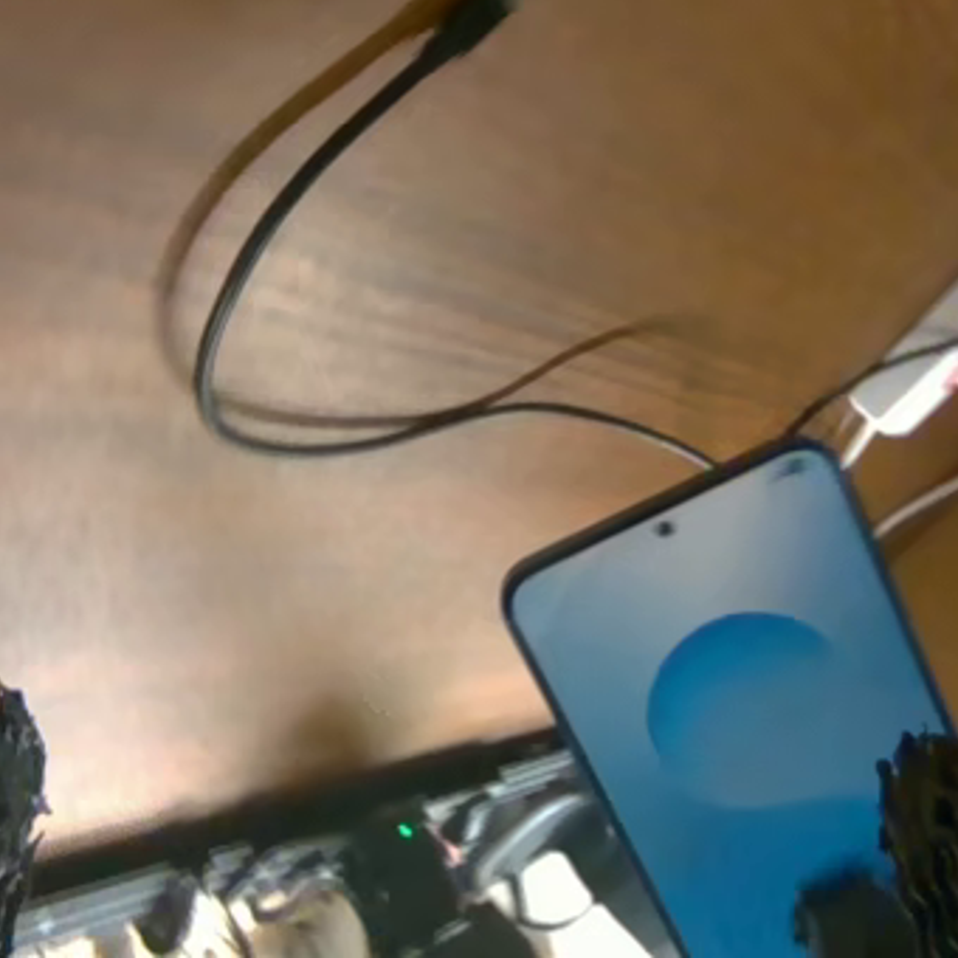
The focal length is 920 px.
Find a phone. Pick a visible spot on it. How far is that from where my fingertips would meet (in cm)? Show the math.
Where the fingertips would meet: at (471, 776), depth: about 9.5 cm
Phone: at (708, 618), depth: about 18.7 cm
Ahead = object depth - fingertip depth = 18.7 - 9.5 = 9.2 cm
Right of the fingertips: about 4.8 cm
Down from the fingertips: about 0.0 cm
Total distance = sqrt(ahead^2 + right^2 + down^2) = sqrt(9.2^2 + 4.8^2 + 0.0^2) = 10.4 cm
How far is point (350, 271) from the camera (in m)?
0.261
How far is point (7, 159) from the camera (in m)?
0.190
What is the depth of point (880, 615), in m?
0.188
